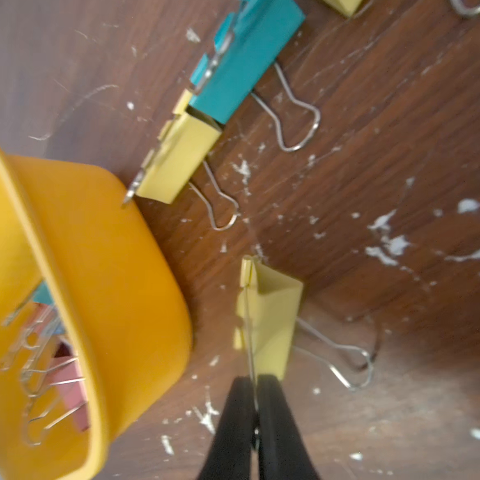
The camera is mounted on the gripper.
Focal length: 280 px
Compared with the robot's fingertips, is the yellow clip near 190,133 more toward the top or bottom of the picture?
top

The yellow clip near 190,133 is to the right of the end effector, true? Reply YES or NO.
NO

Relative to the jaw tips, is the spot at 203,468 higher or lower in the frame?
lower

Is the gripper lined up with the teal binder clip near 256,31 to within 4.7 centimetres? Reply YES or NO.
NO

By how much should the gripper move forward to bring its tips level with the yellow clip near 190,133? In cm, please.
7 centimetres

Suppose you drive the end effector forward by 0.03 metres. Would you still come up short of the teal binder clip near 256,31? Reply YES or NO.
YES

